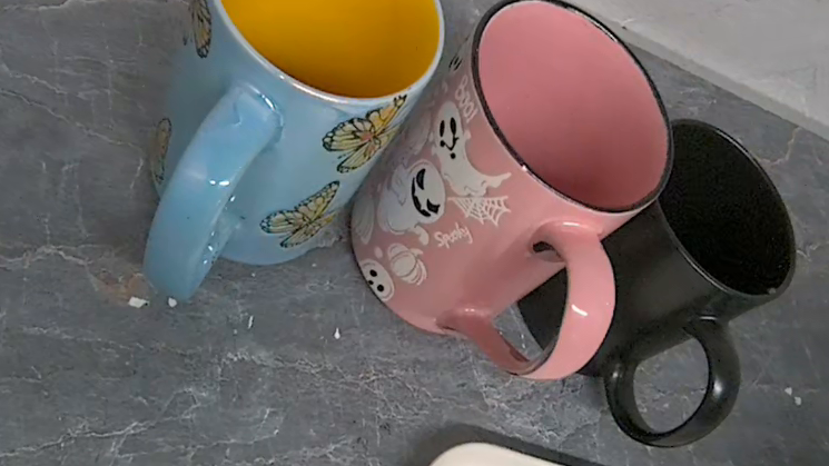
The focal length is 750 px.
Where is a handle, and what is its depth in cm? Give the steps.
Pixel: (196, 221)
Edge pixels: (158, 290), (257, 92)
Span in the image = sqrt((257 - 158)**2 + (290 - 92)**2) = 221 px
True span ~ 7.1 cm
Distance from the camera = focal length * true span / span in the image = 750 * 7.1 / 221 = 24.1 cm
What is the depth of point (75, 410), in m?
0.278
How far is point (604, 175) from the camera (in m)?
0.302
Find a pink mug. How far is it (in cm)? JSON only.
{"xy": [582, 129], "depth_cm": 31.0}
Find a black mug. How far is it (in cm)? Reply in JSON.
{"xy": [678, 255], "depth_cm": 29.5}
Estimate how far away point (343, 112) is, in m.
0.234
